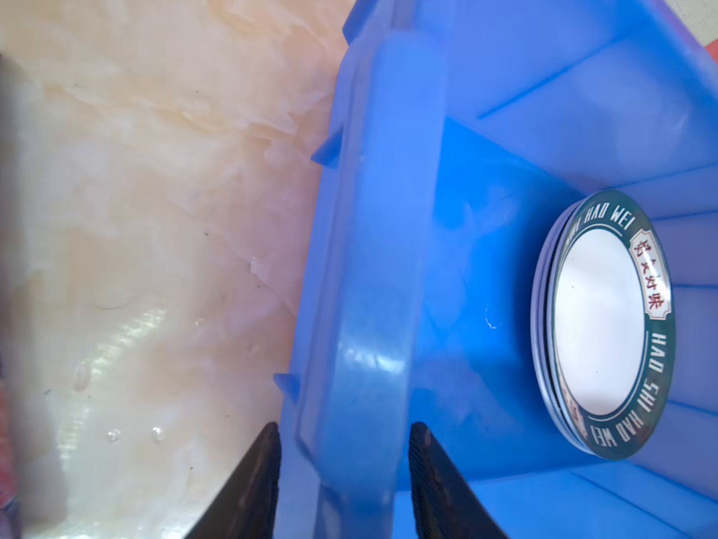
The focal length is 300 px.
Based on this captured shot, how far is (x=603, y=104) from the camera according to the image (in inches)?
6.53

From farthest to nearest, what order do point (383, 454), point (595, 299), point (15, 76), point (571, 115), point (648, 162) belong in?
point (595, 299), point (648, 162), point (571, 115), point (15, 76), point (383, 454)

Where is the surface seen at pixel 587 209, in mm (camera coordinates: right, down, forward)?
(162, -40, 220)

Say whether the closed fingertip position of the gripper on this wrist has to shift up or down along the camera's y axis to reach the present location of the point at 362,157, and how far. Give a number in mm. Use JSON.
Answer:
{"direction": "up", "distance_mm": 71}

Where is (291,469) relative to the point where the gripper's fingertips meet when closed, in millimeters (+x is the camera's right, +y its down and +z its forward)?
(-19, 15, 9)

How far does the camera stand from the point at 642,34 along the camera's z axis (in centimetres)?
12.7

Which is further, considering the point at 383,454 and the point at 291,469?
the point at 291,469

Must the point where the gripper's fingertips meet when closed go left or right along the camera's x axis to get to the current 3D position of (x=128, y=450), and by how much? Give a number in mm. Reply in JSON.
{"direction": "left", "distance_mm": 88}

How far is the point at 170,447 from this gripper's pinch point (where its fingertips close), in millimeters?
84

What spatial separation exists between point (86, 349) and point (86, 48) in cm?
11.1

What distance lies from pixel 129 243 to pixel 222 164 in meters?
0.050

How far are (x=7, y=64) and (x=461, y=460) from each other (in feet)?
0.935

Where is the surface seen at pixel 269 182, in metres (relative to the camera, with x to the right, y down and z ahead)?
(-0.045, -0.040, 0.146)

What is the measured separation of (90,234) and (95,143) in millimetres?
34

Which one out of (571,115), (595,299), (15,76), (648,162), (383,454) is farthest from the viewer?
(595,299)

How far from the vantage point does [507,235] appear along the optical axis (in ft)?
0.728

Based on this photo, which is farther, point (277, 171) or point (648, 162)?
point (648, 162)

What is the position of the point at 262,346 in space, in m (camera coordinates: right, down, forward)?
(-0.047, 0.035, 0.144)

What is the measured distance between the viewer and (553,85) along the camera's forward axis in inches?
6.20

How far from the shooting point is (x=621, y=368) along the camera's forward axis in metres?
0.259

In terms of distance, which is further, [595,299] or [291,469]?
[595,299]

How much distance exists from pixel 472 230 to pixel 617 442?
0.600ft

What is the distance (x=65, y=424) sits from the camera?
109 millimetres

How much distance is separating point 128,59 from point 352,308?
14.1 centimetres

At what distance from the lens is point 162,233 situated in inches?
4.90

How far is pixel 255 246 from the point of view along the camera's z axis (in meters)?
0.143

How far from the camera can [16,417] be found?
0.102 meters
